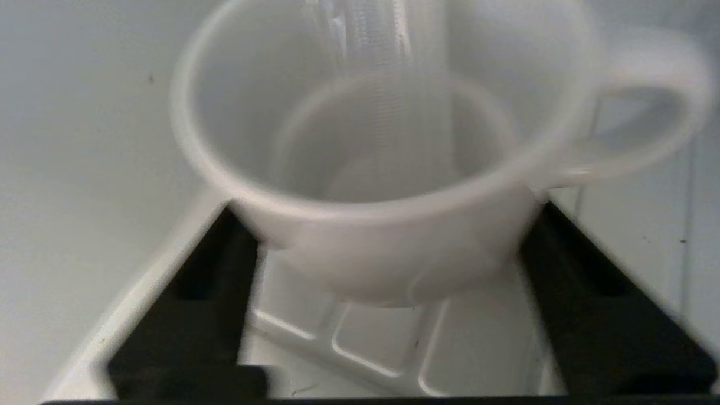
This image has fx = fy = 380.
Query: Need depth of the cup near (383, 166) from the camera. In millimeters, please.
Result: 140
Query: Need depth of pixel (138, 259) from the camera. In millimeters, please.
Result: 154
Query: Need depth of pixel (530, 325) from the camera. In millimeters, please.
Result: 127
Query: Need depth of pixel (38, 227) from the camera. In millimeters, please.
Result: 159
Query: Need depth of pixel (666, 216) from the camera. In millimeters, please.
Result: 135
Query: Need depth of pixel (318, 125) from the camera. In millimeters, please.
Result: 127
